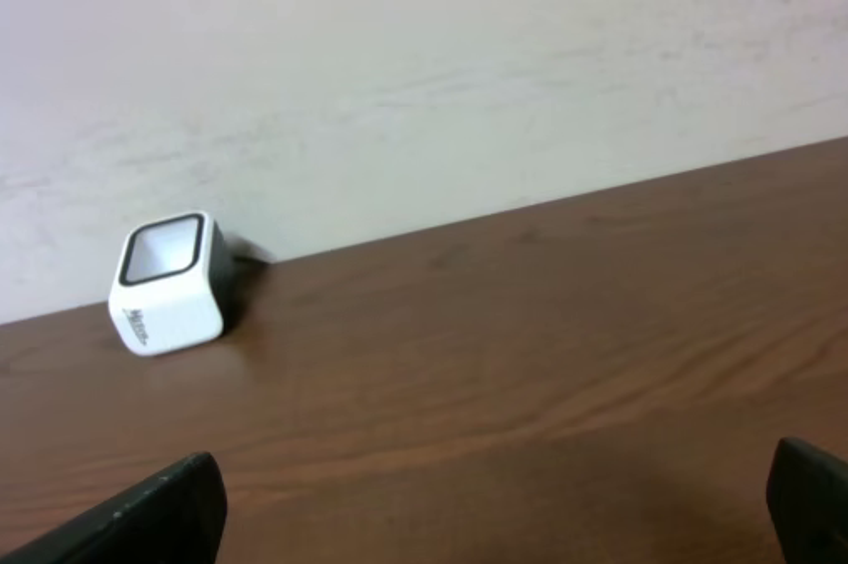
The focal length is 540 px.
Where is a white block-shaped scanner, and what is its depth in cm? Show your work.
Location: (169, 297)
Endpoints: (108, 301), (232, 267)
Size in the image = sqrt((232 - 108)^2 + (301 - 267)^2) = 129 px
Actual size ≈ 11.2 cm
Depth = focal length * actual size / size in the image = 540 * 11.2 / 129 = 46.9 cm
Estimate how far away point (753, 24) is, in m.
0.54
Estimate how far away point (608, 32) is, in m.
0.53
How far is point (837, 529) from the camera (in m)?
0.08
